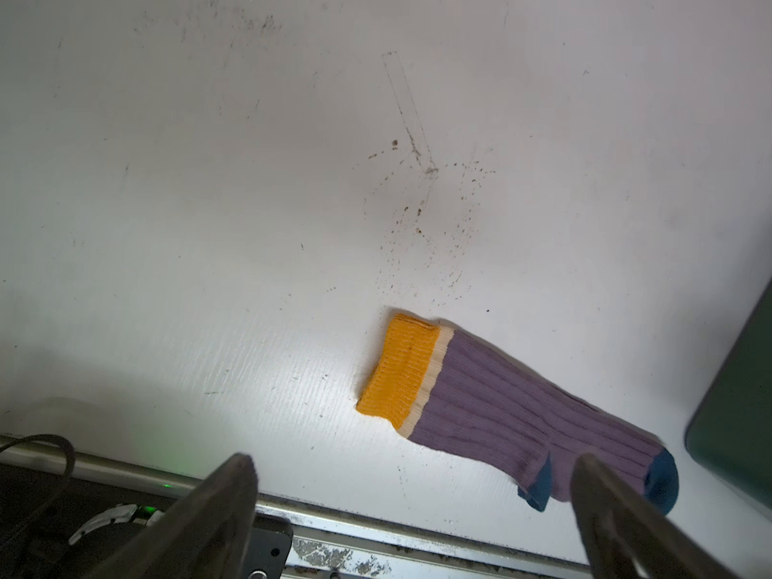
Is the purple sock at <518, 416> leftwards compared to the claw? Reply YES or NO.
NO
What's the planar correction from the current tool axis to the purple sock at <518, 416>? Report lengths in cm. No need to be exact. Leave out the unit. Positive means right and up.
(9, -13)
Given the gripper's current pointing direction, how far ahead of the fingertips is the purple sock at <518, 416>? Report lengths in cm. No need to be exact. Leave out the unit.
14
